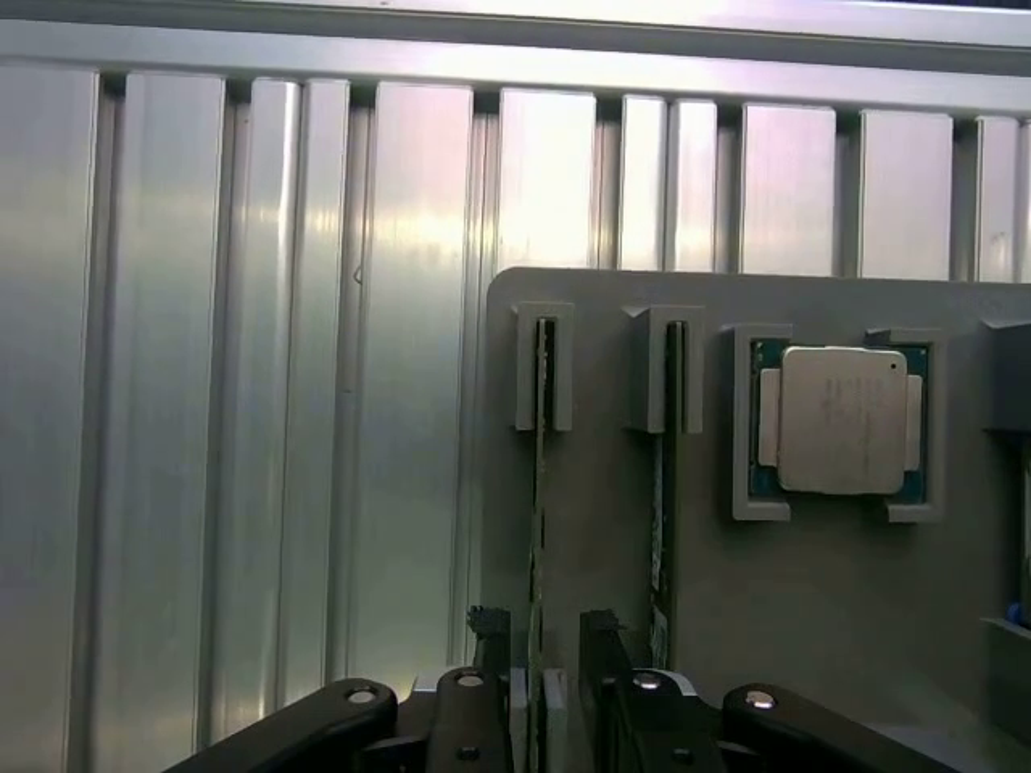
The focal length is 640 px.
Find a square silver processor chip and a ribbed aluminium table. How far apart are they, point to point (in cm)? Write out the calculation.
Square silver processor chip: at (838, 419), depth ≈ 18.4 cm
Ribbed aluminium table: at (242, 403), depth ≈ 20.0 cm
Gap across the image ≈ 18.1 cm
Depth gap = 20.0 - 18.4 = 1.6 cm
Straight-line distance = √(gap across the image² + depth gap²) = √(18.1² + 1.6²) = 18.2 cm
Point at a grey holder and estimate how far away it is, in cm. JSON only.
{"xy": [804, 596], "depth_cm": 19.6}
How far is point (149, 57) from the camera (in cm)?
20.0
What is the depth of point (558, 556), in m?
0.193
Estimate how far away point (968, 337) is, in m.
0.201
